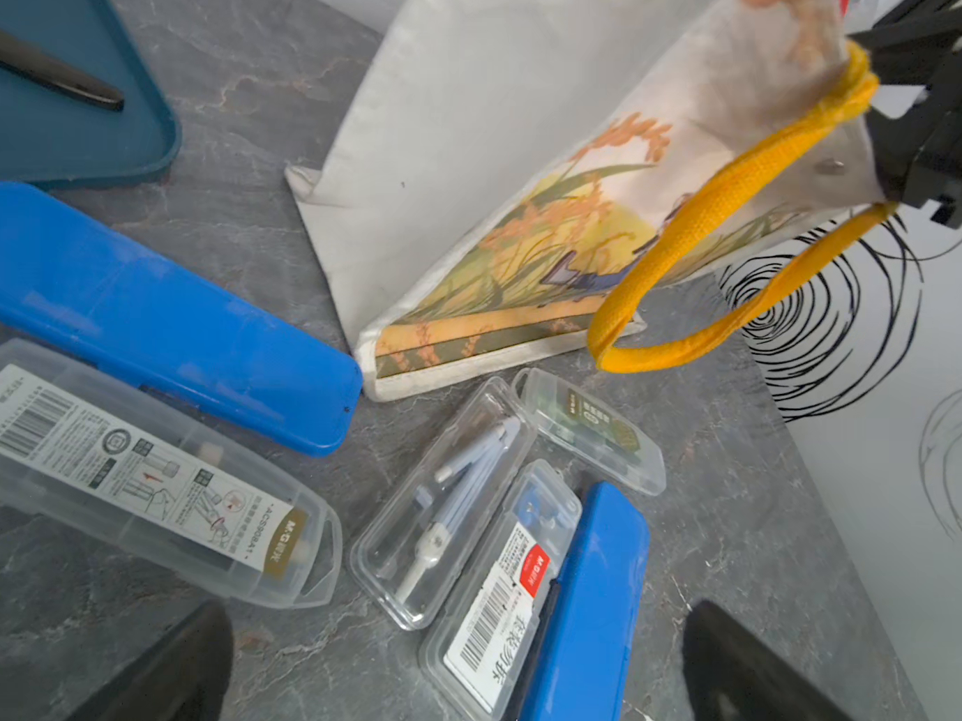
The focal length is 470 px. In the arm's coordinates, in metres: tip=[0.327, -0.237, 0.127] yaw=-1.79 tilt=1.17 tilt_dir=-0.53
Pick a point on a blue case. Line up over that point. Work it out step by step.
Blue case: pixel (20, 256)
Where the gripper would land: (272, 651)
Error right in the image: about -0.122 m
Error up in the image: about 0.112 m
Image right, in the arm's axes = (cos(yaw), sin(yaw)) = (cos(-1.79), sin(-1.79)) = (-0.217, -0.976)
Image up, in the arm's axes = (-sin(yaw), cos(yaw)) = (0.976, -0.217)
Move = error right * image right + error up * image up = -0.122 * (-0.217, -0.976) + 0.112 * (0.976, -0.217) = (0.136, 0.095) m
New position = tip + move = (0.327, -0.237) + (0.136, 0.095) = (0.463, -0.142) m
Length of the move = sqrt(0.136^2 + 0.095^2) = 0.166 m
Already lined up (within 0.02 m)? 0.166 >= 0.02, so no
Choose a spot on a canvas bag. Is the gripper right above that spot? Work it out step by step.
Canvas bag: pixel (531, 213)
Where the gripper would land: (272, 651)
Error right in the image: about 0.041 m
Error up in the image: about 0.146 m
Image right, in the arm's axes = (cos(yaw), sin(yaw)) = (cos(-1.79), sin(-1.79)) = (-0.217, -0.976)
Image up, in the arm's axes = (-sin(yaw), cos(yaw)) = (0.976, -0.217)
Move = error right * image right + error up * image up = 0.041 * (-0.217, -0.976) + 0.146 * (0.976, -0.217) = (0.134, -0.072) m
New position = tip + move = (0.327, -0.237) + (0.134, -0.072) = (0.461, -0.309) m
Length of the move = sqrt(0.134^2 + (-0.072)^2) = 0.152 m
Lined up (within 0.02 m)? 0.152 >= 0.02, so no
